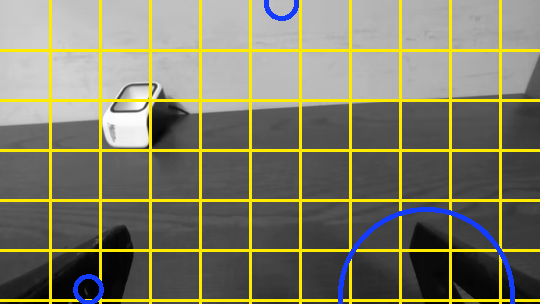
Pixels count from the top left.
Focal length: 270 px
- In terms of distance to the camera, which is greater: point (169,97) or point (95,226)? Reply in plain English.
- Point (169,97) is the farther one.
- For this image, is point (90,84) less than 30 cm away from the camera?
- No
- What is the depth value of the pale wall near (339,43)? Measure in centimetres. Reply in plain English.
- Somewhere near 53.7 cm.
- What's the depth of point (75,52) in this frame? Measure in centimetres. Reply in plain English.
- I'd estimate 55.1 cm.
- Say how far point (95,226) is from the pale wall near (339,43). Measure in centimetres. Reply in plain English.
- About 50.8 cm apart.
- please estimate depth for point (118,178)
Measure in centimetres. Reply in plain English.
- Maybe 41.9 cm.
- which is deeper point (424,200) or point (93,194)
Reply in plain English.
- Point (93,194), it's more distant.
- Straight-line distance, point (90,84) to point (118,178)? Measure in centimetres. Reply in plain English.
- 29.1 cm or so.
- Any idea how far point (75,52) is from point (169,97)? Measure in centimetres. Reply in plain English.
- Approximately 19.9 cm.
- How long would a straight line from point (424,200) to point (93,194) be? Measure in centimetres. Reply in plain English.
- approx 44.5 cm
